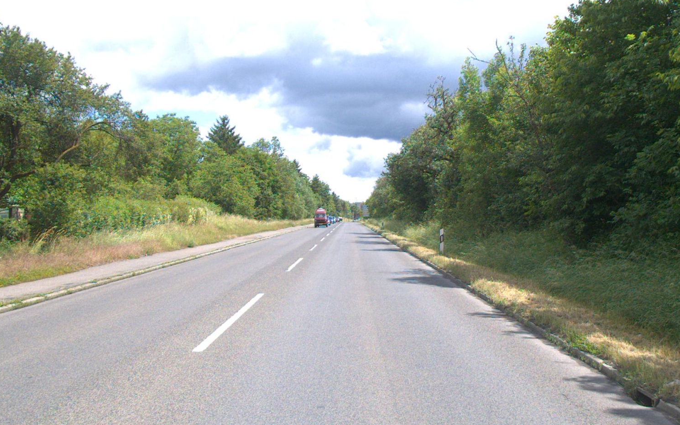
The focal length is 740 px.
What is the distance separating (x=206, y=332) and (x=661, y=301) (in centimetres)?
640

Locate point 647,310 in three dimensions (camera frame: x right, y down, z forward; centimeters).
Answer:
(460, 139, 1087)

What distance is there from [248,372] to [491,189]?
27.5m

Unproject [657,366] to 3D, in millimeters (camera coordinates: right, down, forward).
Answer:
(2951, 1362, 6744)

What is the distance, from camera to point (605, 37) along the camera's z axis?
60.6 feet

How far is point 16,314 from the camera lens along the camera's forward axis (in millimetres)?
12914

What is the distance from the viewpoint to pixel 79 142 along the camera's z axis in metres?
27.6

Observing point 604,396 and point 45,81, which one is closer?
point 604,396

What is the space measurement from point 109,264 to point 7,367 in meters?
17.5

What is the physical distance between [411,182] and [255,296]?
48701 millimetres

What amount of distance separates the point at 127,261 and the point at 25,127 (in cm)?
623

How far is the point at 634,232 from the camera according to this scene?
681 inches

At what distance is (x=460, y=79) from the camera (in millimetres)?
34165

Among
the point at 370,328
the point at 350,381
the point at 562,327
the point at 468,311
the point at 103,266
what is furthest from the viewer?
the point at 103,266

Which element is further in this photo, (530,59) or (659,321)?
(530,59)

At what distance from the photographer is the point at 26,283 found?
17928mm

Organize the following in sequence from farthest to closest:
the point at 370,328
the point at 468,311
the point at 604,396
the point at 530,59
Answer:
1. the point at 530,59
2. the point at 468,311
3. the point at 370,328
4. the point at 604,396

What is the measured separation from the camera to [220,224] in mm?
68818

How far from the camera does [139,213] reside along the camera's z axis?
134 feet

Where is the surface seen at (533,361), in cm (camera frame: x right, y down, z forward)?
(208, 153, 784)

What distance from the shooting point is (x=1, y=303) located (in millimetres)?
13825

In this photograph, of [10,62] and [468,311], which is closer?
[468,311]

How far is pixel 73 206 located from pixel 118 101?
6.18 m
